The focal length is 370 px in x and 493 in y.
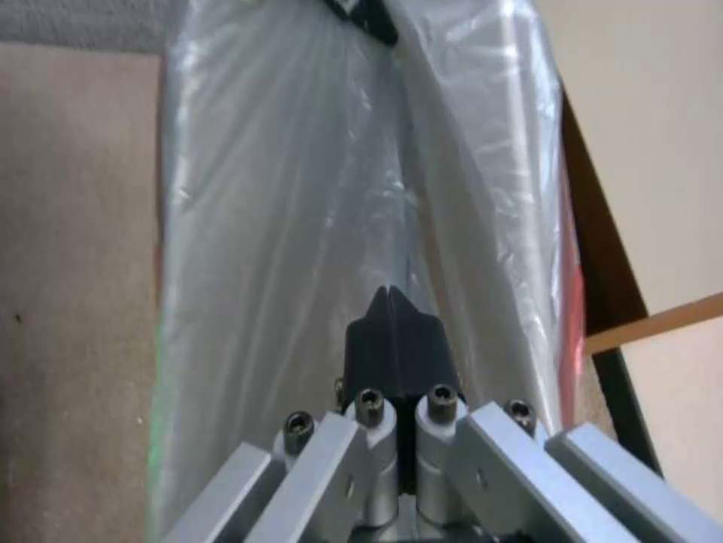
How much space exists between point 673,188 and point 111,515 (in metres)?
0.53

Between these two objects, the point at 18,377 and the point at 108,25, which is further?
the point at 108,25

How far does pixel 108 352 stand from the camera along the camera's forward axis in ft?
1.20

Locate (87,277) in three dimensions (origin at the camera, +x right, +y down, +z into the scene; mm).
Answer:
(-284, 3, 374)

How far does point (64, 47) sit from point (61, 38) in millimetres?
12

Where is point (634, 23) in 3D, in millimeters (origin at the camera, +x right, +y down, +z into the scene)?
(228, -157, 303)

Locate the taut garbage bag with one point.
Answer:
(302, 188)

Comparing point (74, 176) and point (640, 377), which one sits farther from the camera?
point (640, 377)

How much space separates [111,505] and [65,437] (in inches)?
2.47

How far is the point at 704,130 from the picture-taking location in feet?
0.89

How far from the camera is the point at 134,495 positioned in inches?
13.59

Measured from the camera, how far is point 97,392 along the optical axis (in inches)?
13.90

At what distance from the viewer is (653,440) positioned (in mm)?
612

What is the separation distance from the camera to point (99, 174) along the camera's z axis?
406 millimetres

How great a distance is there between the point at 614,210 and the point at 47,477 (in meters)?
0.54

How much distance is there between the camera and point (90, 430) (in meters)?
0.34

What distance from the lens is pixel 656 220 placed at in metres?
0.31

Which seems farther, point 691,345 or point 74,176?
point 691,345
